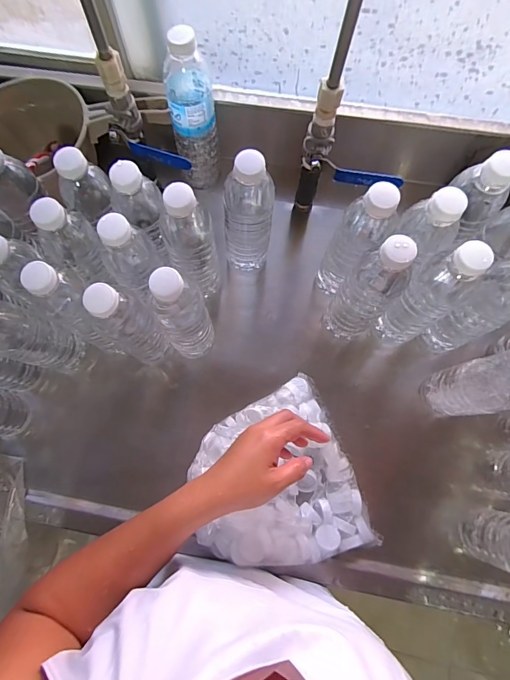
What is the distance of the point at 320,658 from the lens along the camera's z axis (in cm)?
23.9

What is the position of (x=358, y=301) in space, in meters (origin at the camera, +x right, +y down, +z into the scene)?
(0.121, -0.044, 0.456)

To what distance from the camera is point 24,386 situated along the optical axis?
1.667 feet

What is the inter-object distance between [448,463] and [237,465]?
370 millimetres

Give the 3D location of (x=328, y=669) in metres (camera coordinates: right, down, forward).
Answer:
(0.047, 0.215, 0.233)

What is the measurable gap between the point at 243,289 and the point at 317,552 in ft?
1.29

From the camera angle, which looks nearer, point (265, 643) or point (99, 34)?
point (265, 643)

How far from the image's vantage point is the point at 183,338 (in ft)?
1.73

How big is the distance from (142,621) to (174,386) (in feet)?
1.01

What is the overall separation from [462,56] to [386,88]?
0.318 feet

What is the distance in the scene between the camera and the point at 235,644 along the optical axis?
9.30 inches

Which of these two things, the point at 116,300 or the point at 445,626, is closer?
the point at 116,300

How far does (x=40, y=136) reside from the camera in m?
0.60

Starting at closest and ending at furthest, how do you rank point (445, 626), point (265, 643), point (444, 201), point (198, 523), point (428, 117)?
point (265, 643) → point (198, 523) → point (444, 201) → point (428, 117) → point (445, 626)

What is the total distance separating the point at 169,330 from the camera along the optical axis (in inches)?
20.43

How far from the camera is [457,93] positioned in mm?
581

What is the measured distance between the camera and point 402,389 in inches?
21.12

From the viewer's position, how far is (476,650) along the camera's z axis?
1233 mm

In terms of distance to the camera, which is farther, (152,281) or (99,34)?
(99,34)

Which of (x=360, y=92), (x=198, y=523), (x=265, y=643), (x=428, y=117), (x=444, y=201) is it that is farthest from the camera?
(x=360, y=92)

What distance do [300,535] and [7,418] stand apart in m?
0.42

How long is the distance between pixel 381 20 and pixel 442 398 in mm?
486

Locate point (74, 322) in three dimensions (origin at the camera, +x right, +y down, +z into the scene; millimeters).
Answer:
(-241, -22, 477)
